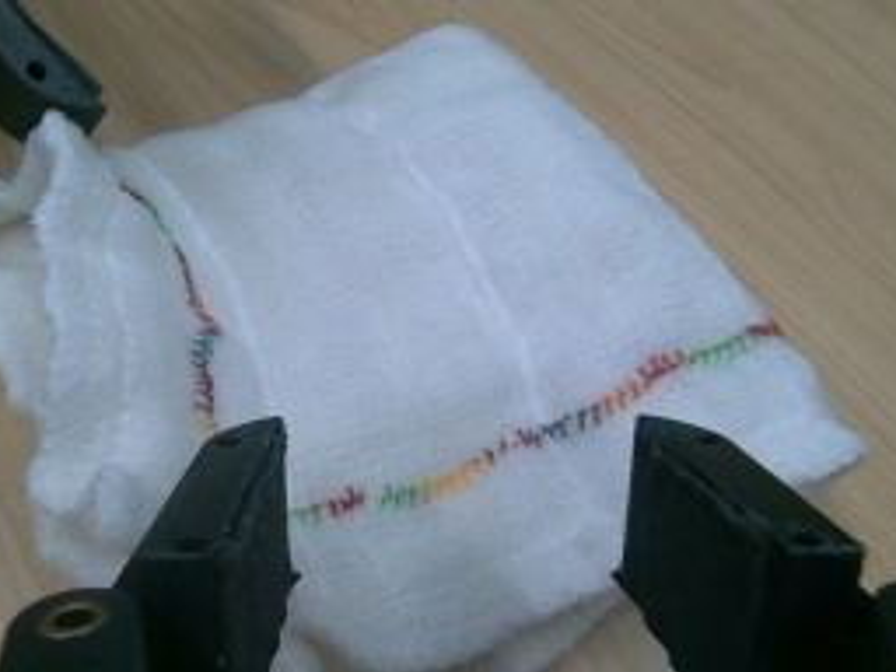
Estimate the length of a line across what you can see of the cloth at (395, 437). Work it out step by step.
Physical size ≈ 13.0 cm
Edges: (176, 135), (554, 656)
Size in pixels = √((554 − 176)² + (656 − 135)²) = 644 px
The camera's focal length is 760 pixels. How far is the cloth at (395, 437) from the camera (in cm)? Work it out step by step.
Distance from the camera = focal length × physical size ÷ size in pixels = 760 × 13.0 ÷ 644 = 15.3 cm
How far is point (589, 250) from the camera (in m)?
0.147
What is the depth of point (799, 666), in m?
0.070
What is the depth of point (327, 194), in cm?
15.3
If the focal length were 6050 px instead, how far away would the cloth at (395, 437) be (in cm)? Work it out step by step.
Distance from the camera = focal length × physical size ÷ size in pixels = 6050 × 13.0 ÷ 644 = 122.1 cm
